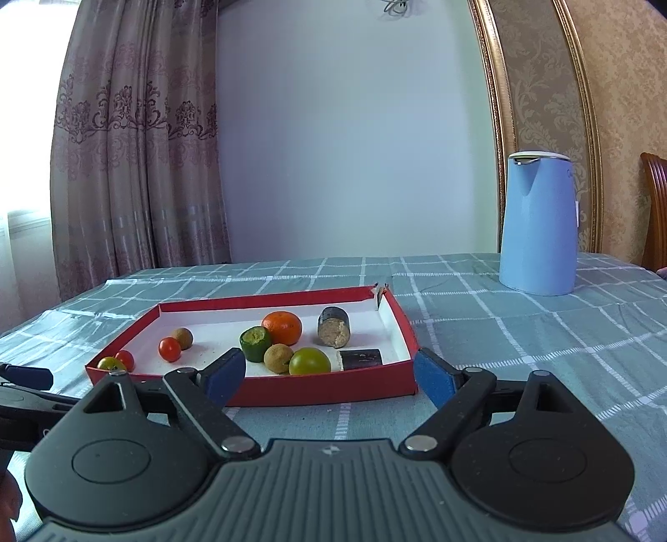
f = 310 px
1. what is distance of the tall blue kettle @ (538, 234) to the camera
Maybe 0.419 m.
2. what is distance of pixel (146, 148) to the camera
Maybe 1.023 m.
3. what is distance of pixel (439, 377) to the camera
Maybe 0.101 m.
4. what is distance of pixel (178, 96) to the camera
Maybe 1.144 m.
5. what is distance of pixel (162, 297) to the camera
Maybe 0.548 m.
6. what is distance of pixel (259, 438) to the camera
Maybe 0.204 m.
